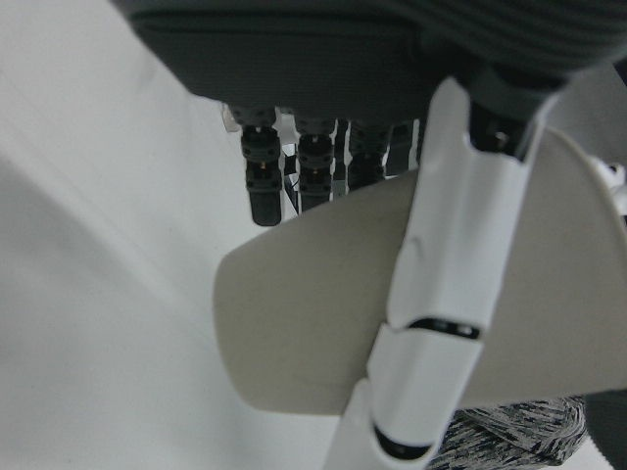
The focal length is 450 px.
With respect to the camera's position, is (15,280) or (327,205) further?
(15,280)

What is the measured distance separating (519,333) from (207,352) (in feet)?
1.306

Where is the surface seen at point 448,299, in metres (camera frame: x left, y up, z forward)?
(-0.023, -0.011, 0.079)

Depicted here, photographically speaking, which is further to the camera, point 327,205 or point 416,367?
point 327,205

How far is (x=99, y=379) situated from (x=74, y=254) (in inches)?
3.37

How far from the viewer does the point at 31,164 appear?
279 mm

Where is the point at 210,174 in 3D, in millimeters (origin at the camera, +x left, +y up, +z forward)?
(125, 70, 538)

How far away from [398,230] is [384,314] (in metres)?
0.020

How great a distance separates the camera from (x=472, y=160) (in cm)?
7.5

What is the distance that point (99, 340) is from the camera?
0.309m

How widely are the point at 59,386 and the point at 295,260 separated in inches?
9.09

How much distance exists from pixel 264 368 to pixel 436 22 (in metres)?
0.087

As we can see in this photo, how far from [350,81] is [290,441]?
2.108 feet

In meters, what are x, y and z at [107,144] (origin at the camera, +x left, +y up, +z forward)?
(0.164, 0.070, 0.357)

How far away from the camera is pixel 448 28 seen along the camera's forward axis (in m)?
0.064

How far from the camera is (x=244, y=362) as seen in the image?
0.382ft

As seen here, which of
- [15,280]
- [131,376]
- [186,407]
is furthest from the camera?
[186,407]

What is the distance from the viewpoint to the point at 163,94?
463 millimetres

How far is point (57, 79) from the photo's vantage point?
0.315 m

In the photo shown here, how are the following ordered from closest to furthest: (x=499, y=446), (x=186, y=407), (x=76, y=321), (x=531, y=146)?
(x=531, y=146) → (x=76, y=321) → (x=186, y=407) → (x=499, y=446)

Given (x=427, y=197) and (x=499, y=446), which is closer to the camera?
(x=427, y=197)

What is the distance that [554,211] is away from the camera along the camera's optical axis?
96 mm

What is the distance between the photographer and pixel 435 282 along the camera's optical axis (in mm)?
79
